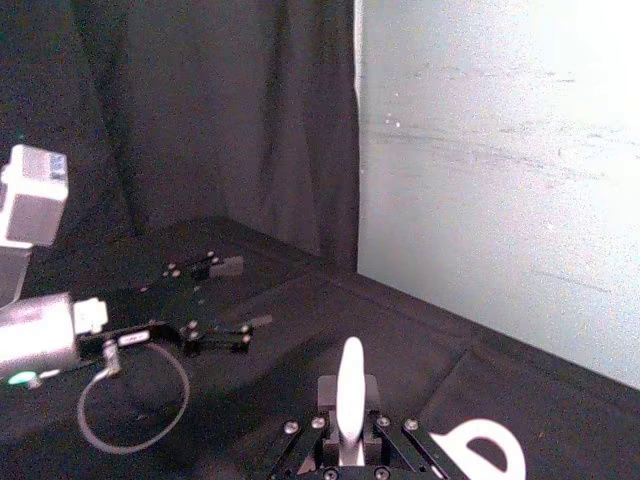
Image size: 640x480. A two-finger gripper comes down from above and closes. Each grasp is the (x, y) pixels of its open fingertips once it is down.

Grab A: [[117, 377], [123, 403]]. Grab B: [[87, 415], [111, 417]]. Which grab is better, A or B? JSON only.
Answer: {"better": "B", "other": "misses"}

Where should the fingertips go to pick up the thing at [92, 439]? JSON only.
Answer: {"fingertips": [[107, 397], [110, 444]]}

